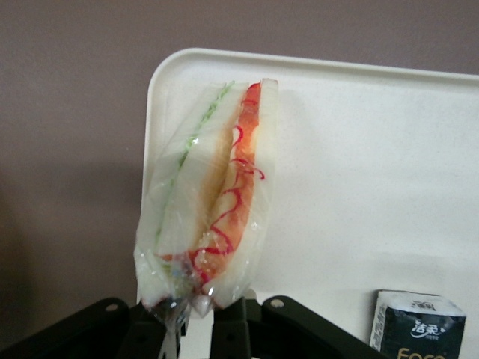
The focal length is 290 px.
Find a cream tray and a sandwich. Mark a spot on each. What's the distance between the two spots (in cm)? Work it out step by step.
Cream tray: at (359, 187), depth ≈ 21.7 cm
Sandwich: at (209, 202), depth ≈ 12.7 cm
Gap in the image plane ≈ 10.3 cm
Depth gap = 21.7 - 12.7 = 9.0 cm
Distance = √(gap in the image plane² + depth gap²) = √(10.3² + 9.0²) = 13.7 cm
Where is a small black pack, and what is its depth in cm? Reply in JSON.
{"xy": [419, 324], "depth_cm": 21.1}
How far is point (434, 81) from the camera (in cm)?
20.5
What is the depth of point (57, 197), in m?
0.234
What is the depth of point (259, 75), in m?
0.211
